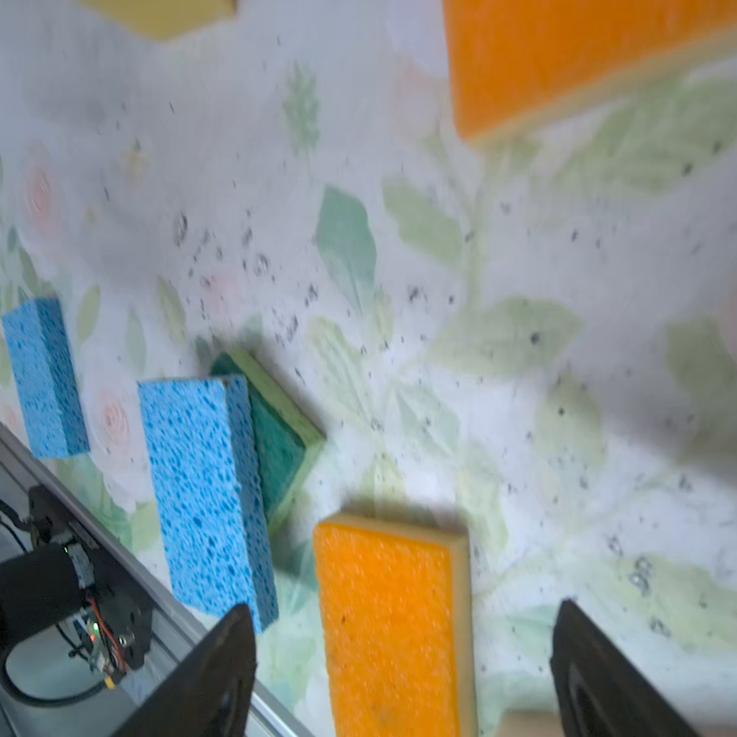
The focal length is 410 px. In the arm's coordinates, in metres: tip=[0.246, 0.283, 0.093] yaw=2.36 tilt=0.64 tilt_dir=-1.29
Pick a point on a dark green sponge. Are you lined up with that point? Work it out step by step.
Dark green sponge: pixel (289, 441)
Going straight down, the gripper lands at: (509, 496)
Error right in the image ≈ -0.099 m
Error up in the image ≈ 0.010 m
Image right, in the arm's axes = (cos(yaw), sin(yaw)) = (cos(2.36), sin(2.36)) = (-0.710, 0.704)
Image up, in the arm's axes = (-sin(yaw), cos(yaw)) = (-0.704, -0.710)
Move = error right · image right + error up · image up = -0.099 · (-0.710, 0.704) + 0.010 · (-0.704, -0.710) = (0.063, -0.077) m
Target = tip + move = (0.246, 0.283) + (0.063, -0.077) = (0.309, 0.206) m
Length of the move = √(0.063² + (-0.077)²) = 0.099 m
Lined up (within 0.02 m)? 0.099 ≥ 0.02, so no
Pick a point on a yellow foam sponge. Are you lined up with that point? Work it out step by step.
Yellow foam sponge: pixel (392, 572)
Going straight down, the gripper lands at: (509, 496)
Error right in the image ≈ -0.043 m
Error up in the image ≈ -0.034 m
Image right, in the arm's axes = (cos(yaw), sin(yaw)) = (cos(2.36), sin(2.36)) = (-0.710, 0.704)
Image up, in the arm's axes = (-sin(yaw), cos(yaw)) = (-0.704, -0.710)
Move = error right · image right + error up · image up = -0.043 · (-0.710, 0.704) + (-0.034) · (-0.704, -0.710) = (0.054, -0.006) m
Target = tip + move = (0.246, 0.283) + (0.054, -0.006) = (0.300, 0.277) m
Length of the move = √(0.054² + (-0.006)²) = 0.054 m
Lined up (within 0.02 m)? 0.054 ≥ 0.02, so no
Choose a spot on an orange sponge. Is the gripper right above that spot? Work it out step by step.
Orange sponge: pixel (543, 57)
Going straight down, the gripper lands at: (509, 496)
Error right in the image ≈ 0.010 m
Error up in the image ≈ 0.134 m
Image right, in the arm's axes = (cos(yaw), sin(yaw)) = (cos(2.36), sin(2.36)) = (-0.710, 0.704)
Image up, in the arm's axes = (-sin(yaw), cos(yaw)) = (-0.704, -0.710)
Move = error right · image right + error up · image up = 0.010 · (-0.710, 0.704) + 0.134 · (-0.704, -0.710) = (-0.101, -0.088) m
Target = tip + move = (0.246, 0.283) + (-0.101, -0.088) = (0.145, 0.195) m
Length of the move = √((-0.101)² + (-0.088)²) = 0.134 m
Lined up (within 0.02 m)? 0.134 ≥ 0.02, so no
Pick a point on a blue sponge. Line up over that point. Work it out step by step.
Blue sponge: pixel (35, 331)
Going straight down, the gripper lands at: (509, 496)
Error right in the image ≈ -0.380 m
Error up in the image ≈ 0.052 m
Image right, in the arm's axes = (cos(yaw), sin(yaw)) = (cos(2.36), sin(2.36)) = (-0.710, 0.704)
Image up, in the arm's axes = (-sin(yaw), cos(yaw)) = (-0.704, -0.710)
Move = error right · image right + error up · image up = -0.380 · (-0.710, 0.704) + 0.052 · (-0.704, -0.710) = (0.233, -0.304) m
Target = tip + move = (0.246, 0.283) + (0.233, -0.304) = (0.479, -0.021) m
Length of the move = √(0.233² + (-0.304)²) = 0.383 m
Lined up before the move (within 0.02 m)? 0.383 ≥ 0.02, so no
